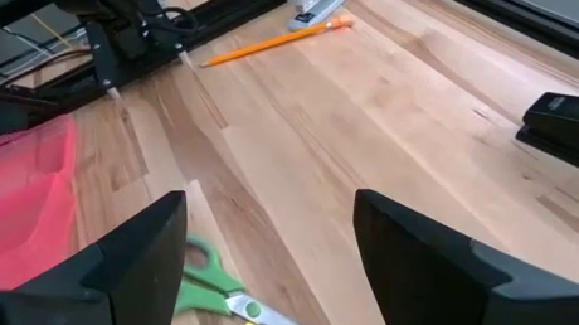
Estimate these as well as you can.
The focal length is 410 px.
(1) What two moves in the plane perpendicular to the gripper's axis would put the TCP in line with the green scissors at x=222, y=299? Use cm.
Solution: Left: 2.2 cm, then down: 17.5 cm
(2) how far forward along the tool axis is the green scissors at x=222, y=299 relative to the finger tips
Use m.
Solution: Around 0.157 m
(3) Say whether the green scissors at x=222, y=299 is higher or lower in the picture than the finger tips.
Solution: Lower
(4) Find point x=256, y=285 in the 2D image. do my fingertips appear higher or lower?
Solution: Higher
